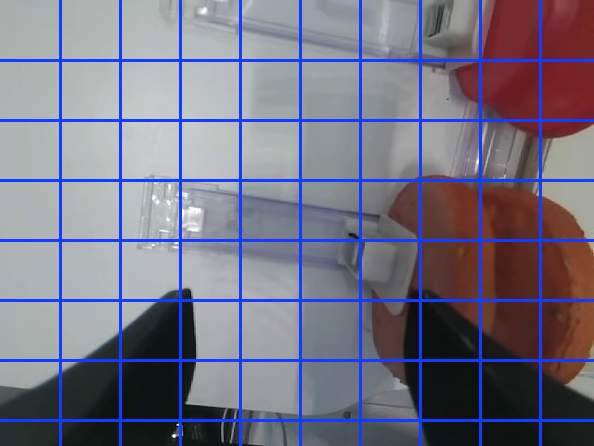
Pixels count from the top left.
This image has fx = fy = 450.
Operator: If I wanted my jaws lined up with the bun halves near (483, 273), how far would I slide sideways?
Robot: 0.065 meters to the right.
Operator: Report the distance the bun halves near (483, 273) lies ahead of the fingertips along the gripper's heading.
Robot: 0.040 meters.
